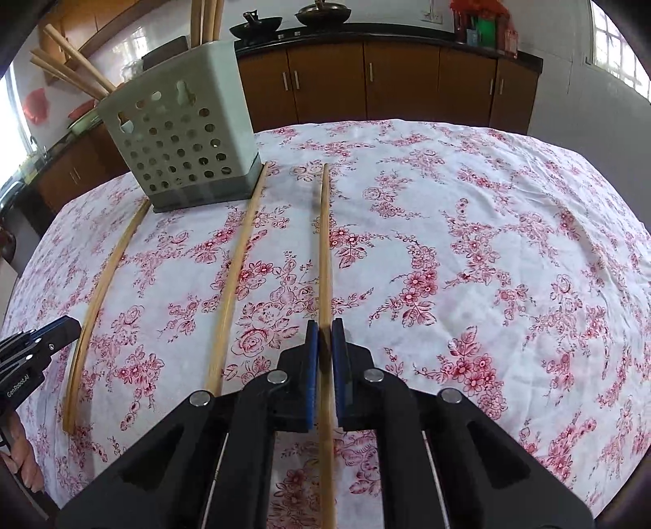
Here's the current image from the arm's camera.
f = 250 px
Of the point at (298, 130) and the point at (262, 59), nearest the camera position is the point at (298, 130).
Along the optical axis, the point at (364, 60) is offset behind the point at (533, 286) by 81.8 cm.
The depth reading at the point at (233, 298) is 14.9 cm.
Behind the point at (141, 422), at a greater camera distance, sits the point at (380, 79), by 92.5 cm.
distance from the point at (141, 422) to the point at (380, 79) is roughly 146.0 cm
